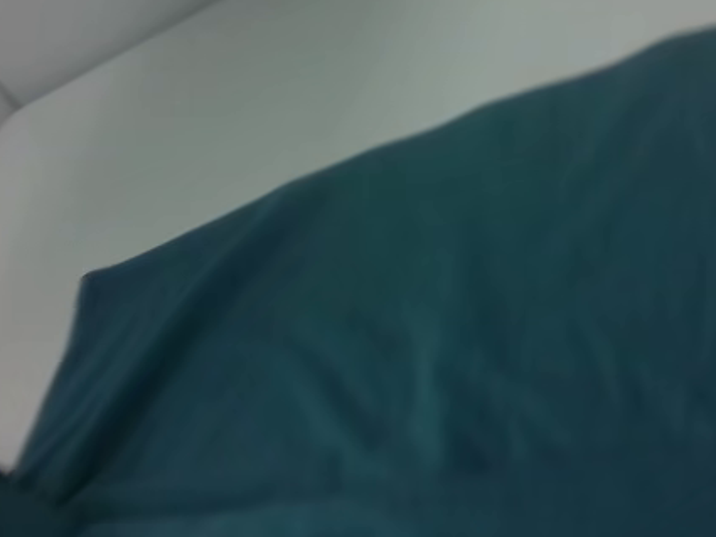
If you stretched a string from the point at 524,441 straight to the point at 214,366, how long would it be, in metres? approximately 0.220 m
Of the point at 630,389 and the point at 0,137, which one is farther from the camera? the point at 0,137
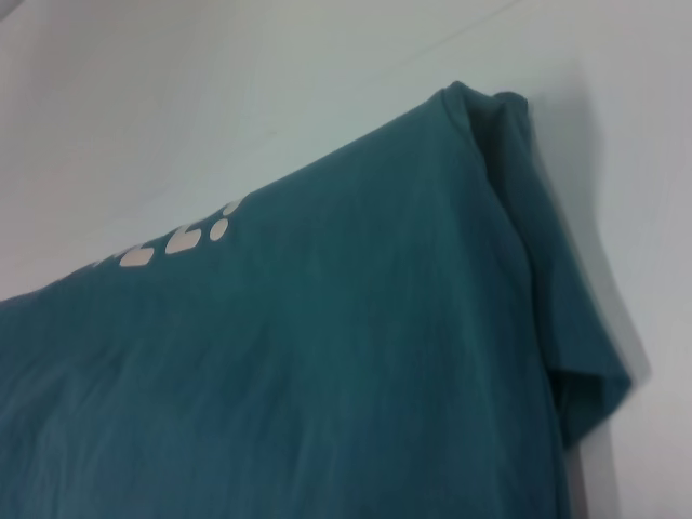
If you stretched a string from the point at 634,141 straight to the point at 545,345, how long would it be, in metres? approximately 0.092 m
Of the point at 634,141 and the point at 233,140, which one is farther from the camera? the point at 233,140
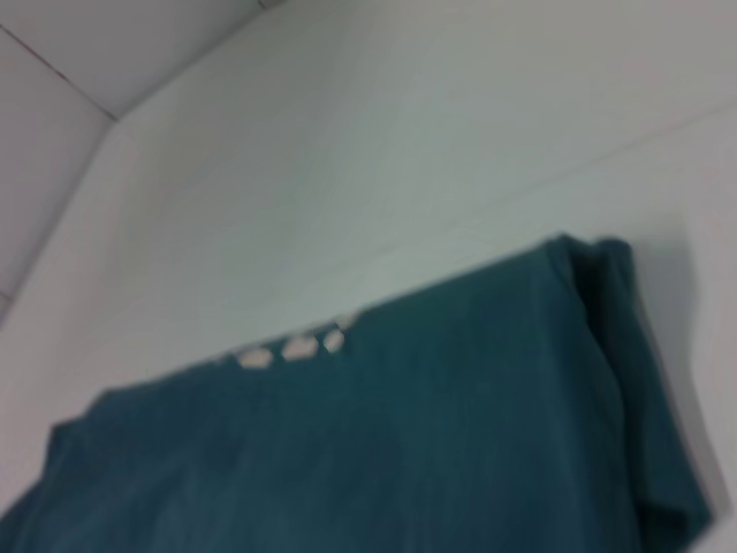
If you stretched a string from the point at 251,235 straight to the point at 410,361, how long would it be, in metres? approximately 0.305 m
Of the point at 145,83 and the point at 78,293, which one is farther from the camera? the point at 145,83
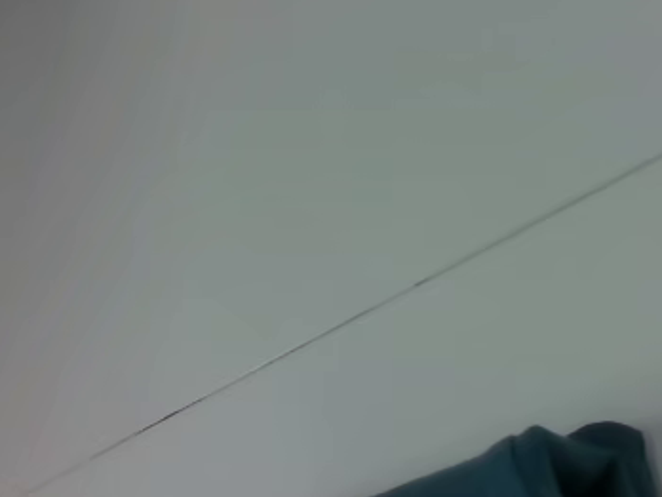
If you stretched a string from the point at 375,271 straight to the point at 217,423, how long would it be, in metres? approximately 0.076 m
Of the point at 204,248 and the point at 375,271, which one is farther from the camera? the point at 204,248
